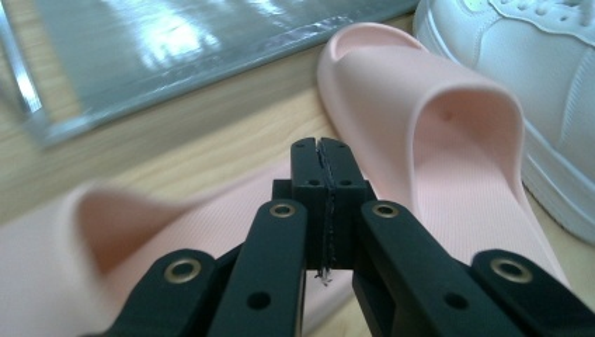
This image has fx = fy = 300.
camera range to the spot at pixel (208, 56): 10.1 in
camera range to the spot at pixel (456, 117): 9.1 in
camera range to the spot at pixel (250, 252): 2.5 in
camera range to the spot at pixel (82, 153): 7.9 in
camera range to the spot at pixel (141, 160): 8.1 in
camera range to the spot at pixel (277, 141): 8.9 in
